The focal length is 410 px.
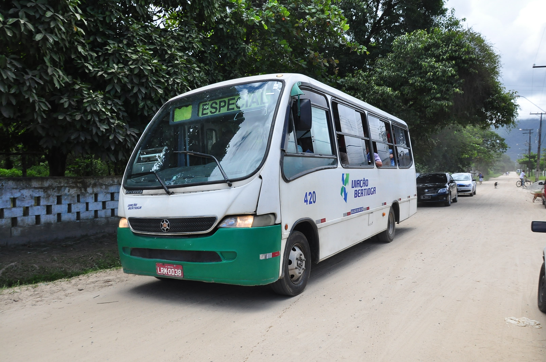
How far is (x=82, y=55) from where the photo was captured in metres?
7.14

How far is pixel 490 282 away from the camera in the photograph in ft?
18.2

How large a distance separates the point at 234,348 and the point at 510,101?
19635 millimetres

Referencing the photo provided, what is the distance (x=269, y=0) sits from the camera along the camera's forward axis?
11.7 metres

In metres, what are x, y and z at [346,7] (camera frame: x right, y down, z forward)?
(3.31, -7.79, 18.27)

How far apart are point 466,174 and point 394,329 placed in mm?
26773

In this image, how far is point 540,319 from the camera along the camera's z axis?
13.5ft

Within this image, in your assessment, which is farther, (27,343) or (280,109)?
(280,109)

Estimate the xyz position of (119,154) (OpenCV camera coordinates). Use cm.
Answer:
(-283, -49, 750)

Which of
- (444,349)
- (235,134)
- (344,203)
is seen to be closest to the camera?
(444,349)

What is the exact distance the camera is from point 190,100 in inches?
211

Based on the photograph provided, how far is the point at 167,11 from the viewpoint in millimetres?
9258

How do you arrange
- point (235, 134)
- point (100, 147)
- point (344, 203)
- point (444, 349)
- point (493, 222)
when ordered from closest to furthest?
point (444, 349) → point (235, 134) → point (344, 203) → point (100, 147) → point (493, 222)

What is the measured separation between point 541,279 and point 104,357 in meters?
4.42

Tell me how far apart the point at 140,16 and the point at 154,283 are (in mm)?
5658

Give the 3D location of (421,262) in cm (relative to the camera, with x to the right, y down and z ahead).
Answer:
(248, 136, 680)

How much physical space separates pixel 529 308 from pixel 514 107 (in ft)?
56.9

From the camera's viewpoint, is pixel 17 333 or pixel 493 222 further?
pixel 493 222

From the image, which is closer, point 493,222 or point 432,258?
point 432,258

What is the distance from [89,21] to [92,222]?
3.79m

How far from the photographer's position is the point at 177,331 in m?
3.82

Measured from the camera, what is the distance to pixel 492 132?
200 feet

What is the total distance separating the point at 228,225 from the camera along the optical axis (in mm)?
4238
